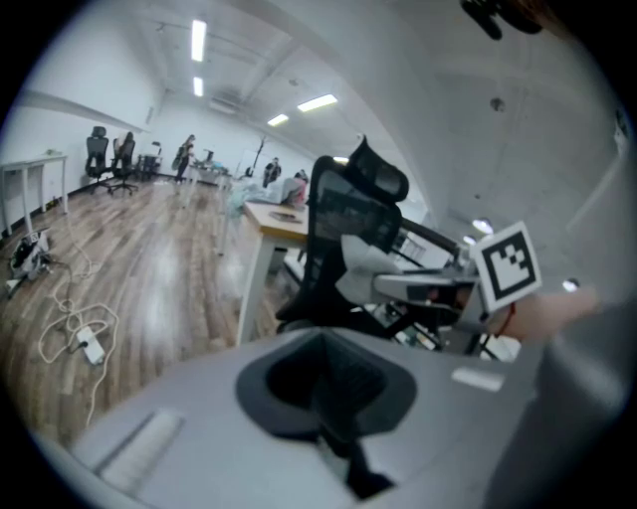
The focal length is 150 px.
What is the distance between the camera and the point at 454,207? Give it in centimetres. Close to 369.7 cm.
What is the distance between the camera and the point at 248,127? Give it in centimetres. Close to 367.4 cm.
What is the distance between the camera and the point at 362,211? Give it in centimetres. Close to 52.2 cm.
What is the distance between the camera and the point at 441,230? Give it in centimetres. Close to 481.6 cm.
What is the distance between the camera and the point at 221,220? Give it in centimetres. Close to 221.0 cm.
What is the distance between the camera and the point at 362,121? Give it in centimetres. Close to 272.6 cm.
